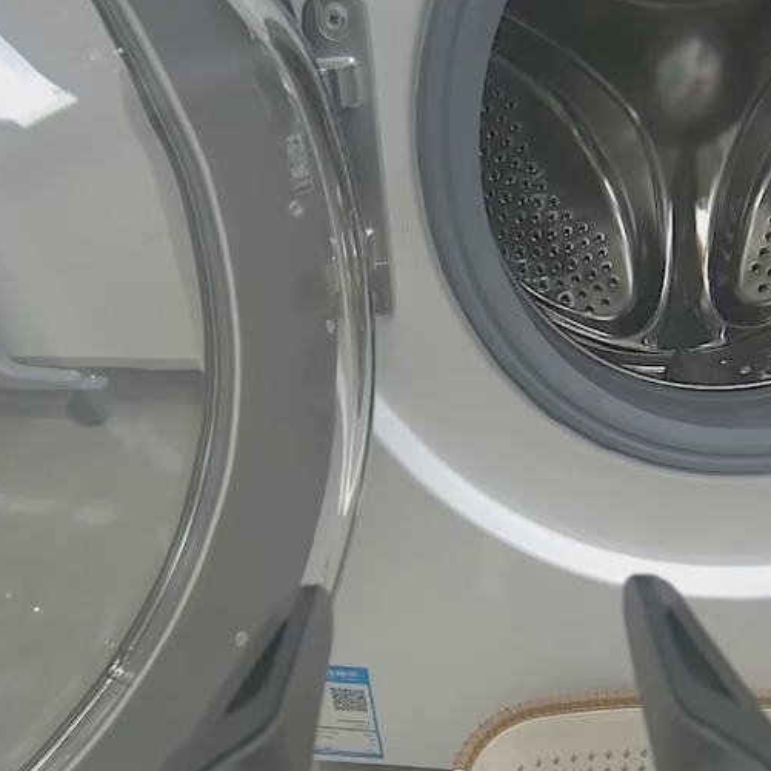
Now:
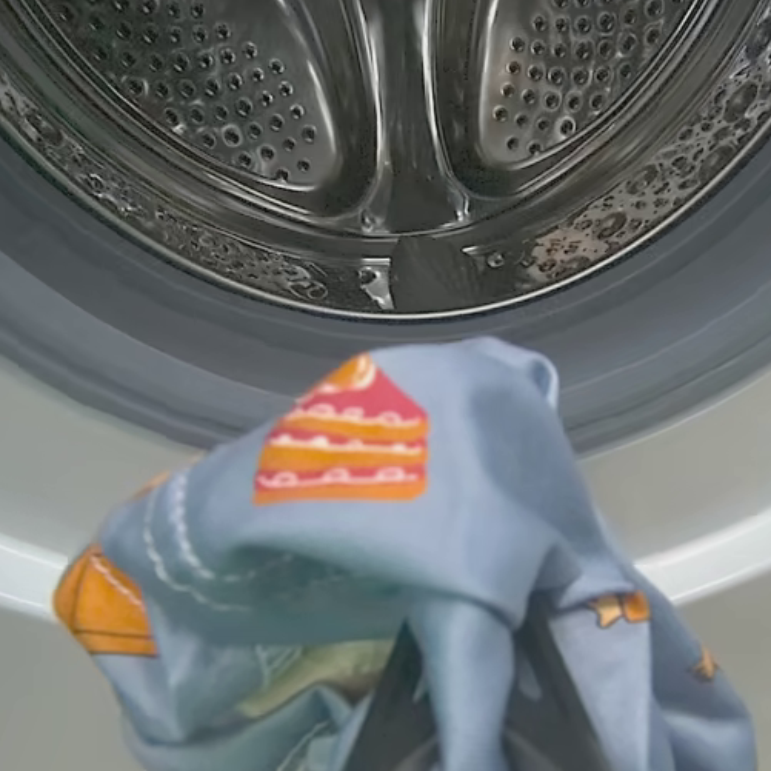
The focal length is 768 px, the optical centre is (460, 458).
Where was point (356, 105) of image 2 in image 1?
[651, 263]
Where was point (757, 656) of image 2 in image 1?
out of view
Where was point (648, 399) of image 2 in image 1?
out of view
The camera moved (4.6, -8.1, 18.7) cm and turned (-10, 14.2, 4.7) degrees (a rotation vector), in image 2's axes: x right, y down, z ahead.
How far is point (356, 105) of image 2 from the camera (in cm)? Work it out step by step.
In image 1: (651, 263)
Lens distortion: small
Corrected for the turn = (651, 263) rotated by (10, -14.2, -4.7) degrees = (440, 112)
Shift in x = 440 - 356 = 84 px
Pixels from centre = 440 - 460 = -20 px
Depth = (focal length * move right - pixels from centre * move ahead) / shift = (768 * 4.6 - (-20) * 18.7) / 84 = (3532.8 - (-374)) / 84 = 3906.8 / 84 = 46.5 cm
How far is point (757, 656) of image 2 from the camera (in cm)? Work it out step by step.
In image 1: out of view, so can't triangulate
Depth ~ 35.1 cm
